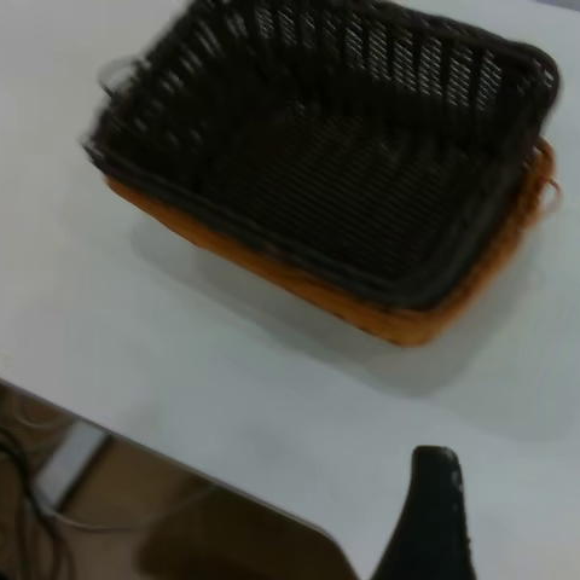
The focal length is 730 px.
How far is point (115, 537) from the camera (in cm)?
116.7
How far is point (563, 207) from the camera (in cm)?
59.1
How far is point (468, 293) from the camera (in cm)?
45.2
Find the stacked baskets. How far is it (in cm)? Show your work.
Pixel: (326, 169)
Endpoints: (159, 40), (527, 229)
Apparent size = sqrt((527 - 159)^2 + (229 - 40)^2) = 414 px
Actual size ≈ 30.5 cm
Depth = focal length * actual size / apparent size = 730 * 30.5 / 414 = 53.8 cm
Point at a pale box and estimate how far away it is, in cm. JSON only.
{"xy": [48, 467], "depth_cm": 123.4}
